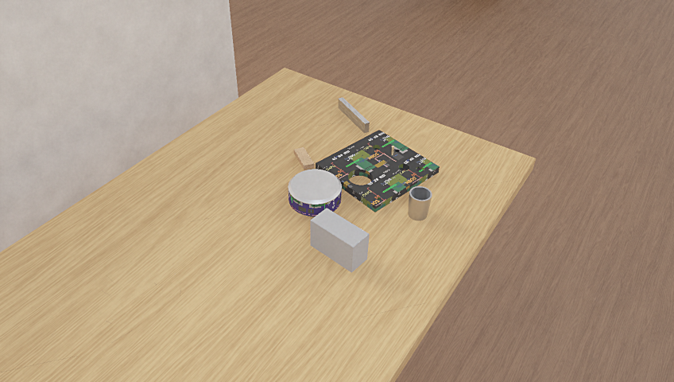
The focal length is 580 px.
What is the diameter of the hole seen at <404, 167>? 1.9 centimetres.
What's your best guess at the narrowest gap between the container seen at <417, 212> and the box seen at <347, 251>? 11.3 centimetres.
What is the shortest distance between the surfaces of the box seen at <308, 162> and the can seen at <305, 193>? 3.9 centimetres.
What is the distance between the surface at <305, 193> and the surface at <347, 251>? 13.9 centimetres.
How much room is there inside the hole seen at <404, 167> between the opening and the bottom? 0.9 centimetres.
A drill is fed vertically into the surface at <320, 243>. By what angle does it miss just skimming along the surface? 0°.
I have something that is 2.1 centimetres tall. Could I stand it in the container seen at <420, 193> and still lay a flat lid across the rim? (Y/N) Y.
